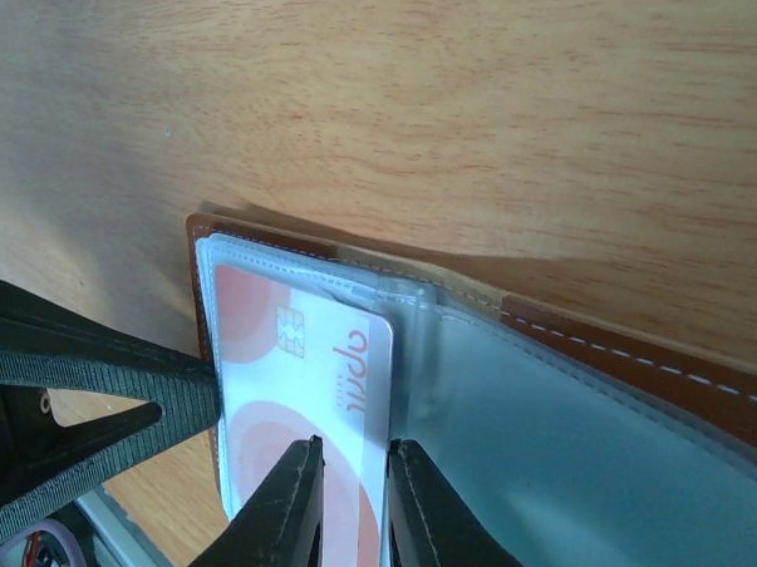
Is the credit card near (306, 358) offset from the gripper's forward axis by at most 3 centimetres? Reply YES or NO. YES
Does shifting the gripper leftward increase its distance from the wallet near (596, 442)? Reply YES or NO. YES
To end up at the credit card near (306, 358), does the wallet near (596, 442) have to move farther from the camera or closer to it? farther
